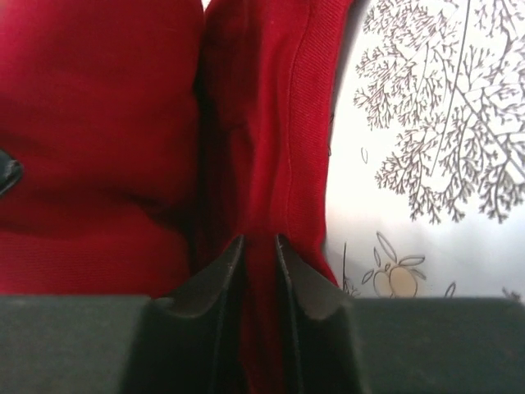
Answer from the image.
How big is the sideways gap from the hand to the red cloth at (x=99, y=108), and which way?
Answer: Left: 1.9 in.
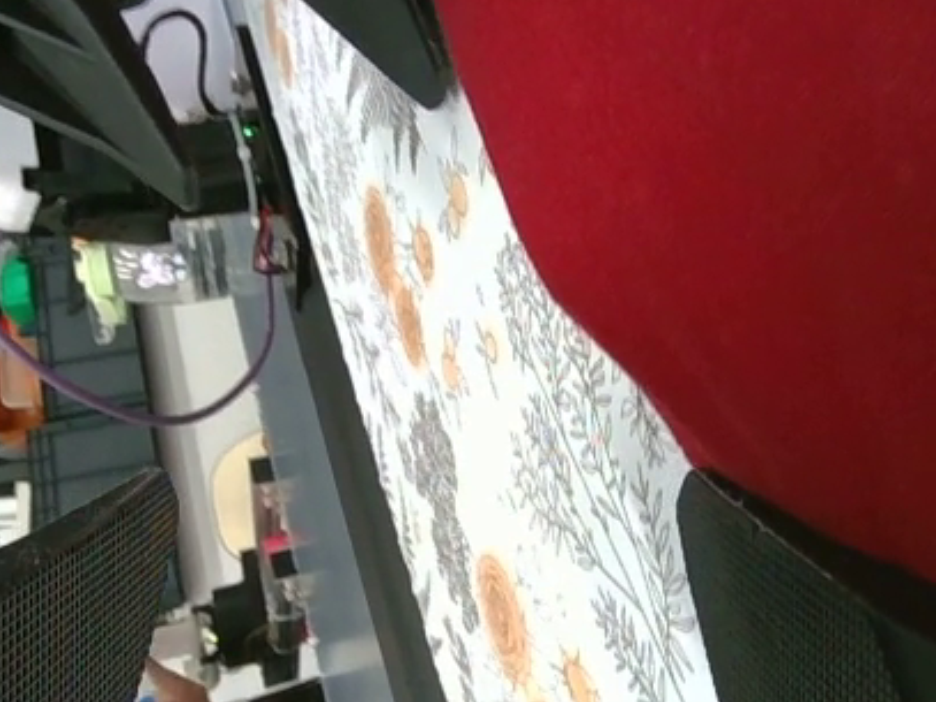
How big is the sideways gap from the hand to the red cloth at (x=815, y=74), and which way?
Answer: Right: 1.7 in.
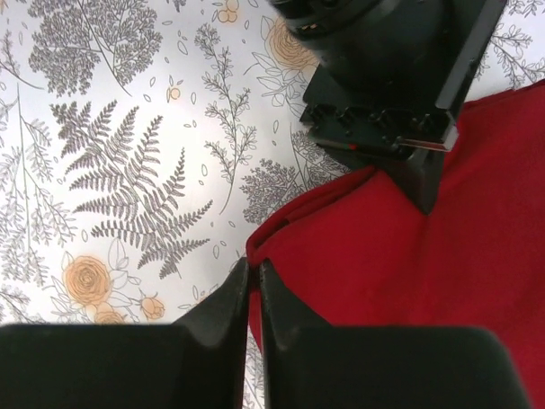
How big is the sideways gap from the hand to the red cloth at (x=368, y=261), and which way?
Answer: Right: 2.6 in.
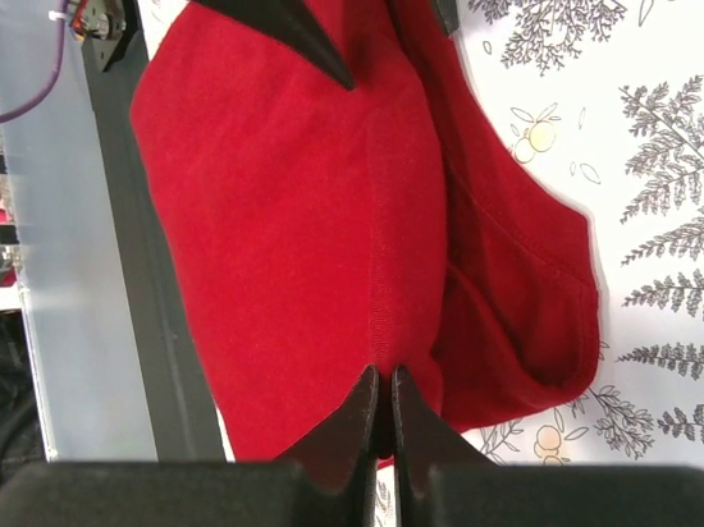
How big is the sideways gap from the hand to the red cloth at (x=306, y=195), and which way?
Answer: Left: 1.5 in.
